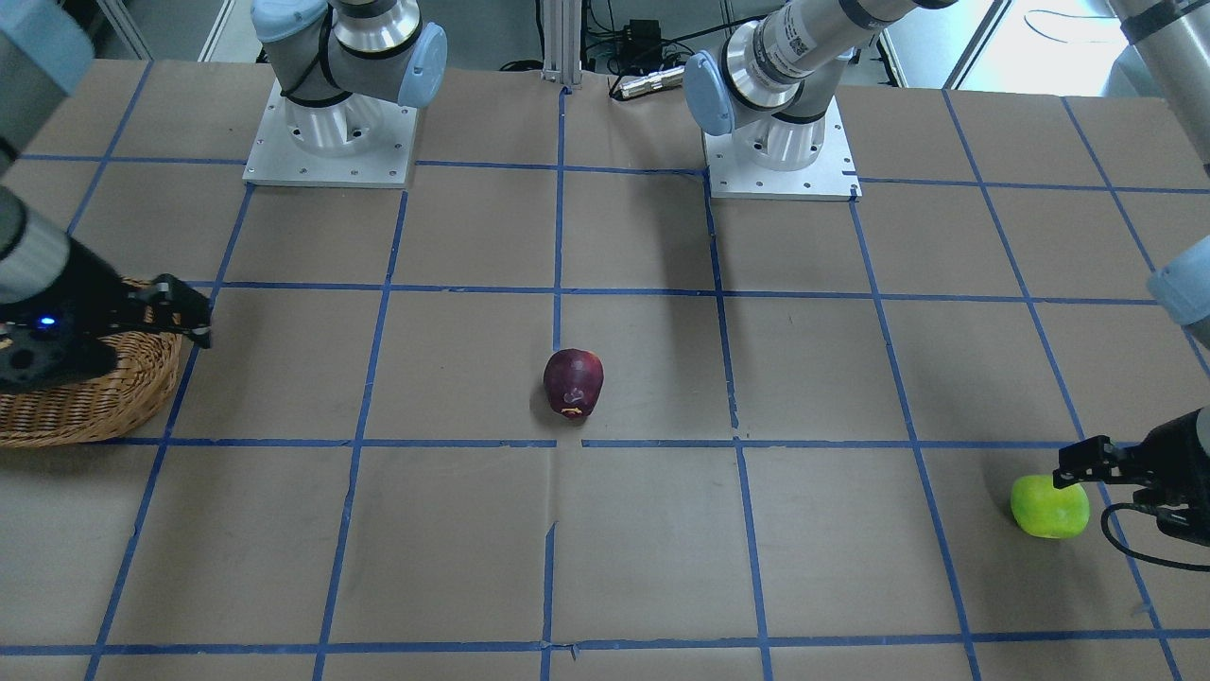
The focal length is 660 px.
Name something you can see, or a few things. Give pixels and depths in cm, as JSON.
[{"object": "aluminium frame post", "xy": [561, 19], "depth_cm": 108.9}]
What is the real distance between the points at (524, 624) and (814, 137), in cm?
85.2
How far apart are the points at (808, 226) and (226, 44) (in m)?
2.175
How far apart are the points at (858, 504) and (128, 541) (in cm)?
88.1
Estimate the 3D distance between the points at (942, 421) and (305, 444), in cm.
84.4
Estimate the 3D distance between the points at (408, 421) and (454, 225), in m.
0.332
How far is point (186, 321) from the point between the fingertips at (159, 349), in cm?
8.8
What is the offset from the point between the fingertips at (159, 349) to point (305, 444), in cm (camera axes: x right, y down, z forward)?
6.6, 12.1, 17.6
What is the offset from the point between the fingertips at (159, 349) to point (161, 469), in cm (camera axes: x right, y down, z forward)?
-10.0, 14.9, 15.0
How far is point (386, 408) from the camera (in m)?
0.867
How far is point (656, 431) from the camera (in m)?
0.866
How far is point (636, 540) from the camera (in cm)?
79.9
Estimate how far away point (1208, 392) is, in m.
0.936
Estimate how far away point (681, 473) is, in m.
0.841
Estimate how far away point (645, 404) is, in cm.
88.8
